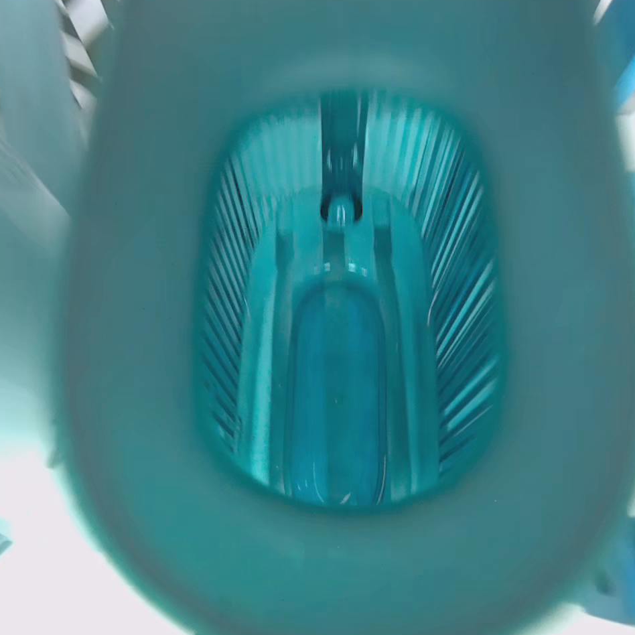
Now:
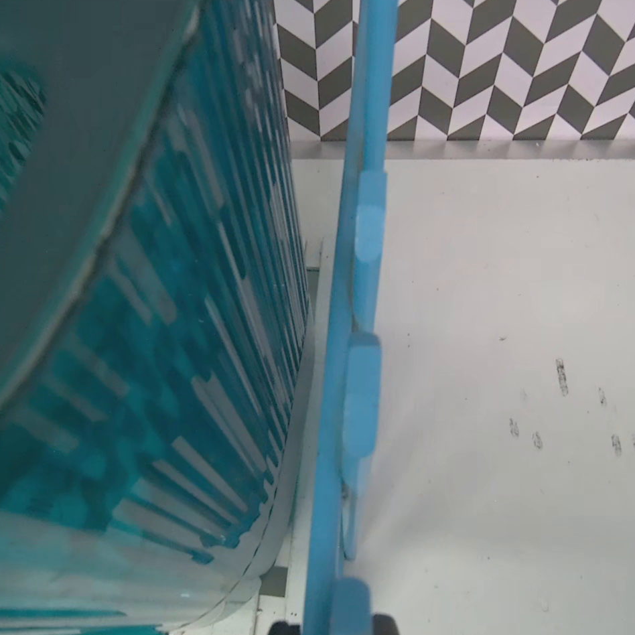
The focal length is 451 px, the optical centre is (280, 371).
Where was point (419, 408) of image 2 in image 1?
hidden
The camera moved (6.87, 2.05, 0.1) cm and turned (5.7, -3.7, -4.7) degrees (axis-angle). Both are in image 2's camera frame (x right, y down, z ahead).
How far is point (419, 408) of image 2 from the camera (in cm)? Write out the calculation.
Match in image 1: hidden, so can't triangulate
Estimated depth: about 25.9 cm
